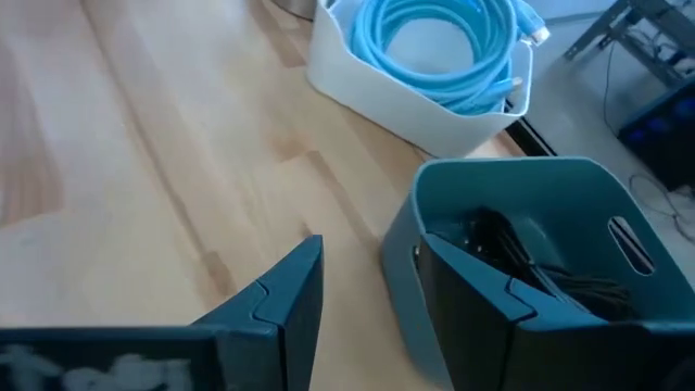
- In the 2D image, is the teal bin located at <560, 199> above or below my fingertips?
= above
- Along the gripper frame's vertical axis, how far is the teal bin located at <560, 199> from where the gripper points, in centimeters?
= 5.7 down
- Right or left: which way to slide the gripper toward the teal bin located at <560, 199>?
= right
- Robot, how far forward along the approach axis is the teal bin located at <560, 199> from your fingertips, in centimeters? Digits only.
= 19.2
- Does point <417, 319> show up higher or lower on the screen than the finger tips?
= lower
